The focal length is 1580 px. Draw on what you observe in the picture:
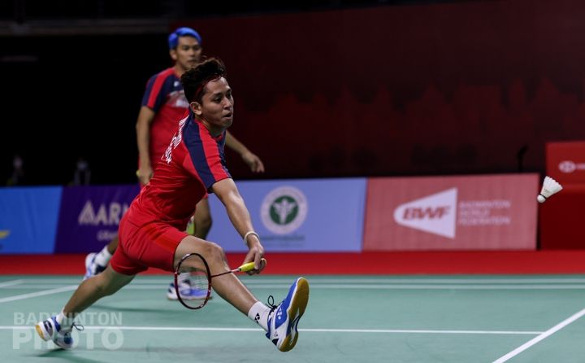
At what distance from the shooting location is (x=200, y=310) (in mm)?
10115

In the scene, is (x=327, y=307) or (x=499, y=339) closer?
(x=499, y=339)

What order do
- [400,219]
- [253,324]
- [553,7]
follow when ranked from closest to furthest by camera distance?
[253,324]
[400,219]
[553,7]

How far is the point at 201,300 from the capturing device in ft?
32.2

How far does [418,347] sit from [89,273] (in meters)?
4.23

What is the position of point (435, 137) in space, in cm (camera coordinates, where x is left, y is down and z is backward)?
(-244, -74, -2708)

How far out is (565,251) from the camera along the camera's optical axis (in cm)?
1718

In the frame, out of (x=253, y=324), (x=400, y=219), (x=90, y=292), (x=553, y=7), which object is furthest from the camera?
(x=553, y=7)

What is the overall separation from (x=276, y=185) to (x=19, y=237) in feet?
11.8

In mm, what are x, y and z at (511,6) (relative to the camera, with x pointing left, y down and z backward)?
(-3608, -2885, -26032)

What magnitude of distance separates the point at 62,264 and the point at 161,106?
6746mm

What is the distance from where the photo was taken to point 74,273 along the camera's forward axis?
15504mm

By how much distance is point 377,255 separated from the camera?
17.5 meters

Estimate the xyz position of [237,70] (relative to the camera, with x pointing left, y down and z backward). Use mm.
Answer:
(988, -1998, -28472)

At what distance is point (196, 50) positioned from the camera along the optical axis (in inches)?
425

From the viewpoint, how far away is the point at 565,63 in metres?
25.8

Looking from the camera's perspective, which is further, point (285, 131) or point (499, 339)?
point (285, 131)

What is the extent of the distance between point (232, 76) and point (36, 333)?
66.5ft

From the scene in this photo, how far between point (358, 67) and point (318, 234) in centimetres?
966

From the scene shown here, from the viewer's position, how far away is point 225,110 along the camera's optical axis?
6.82m

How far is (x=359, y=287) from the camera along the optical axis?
40.4 feet

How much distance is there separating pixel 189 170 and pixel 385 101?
20.9 metres
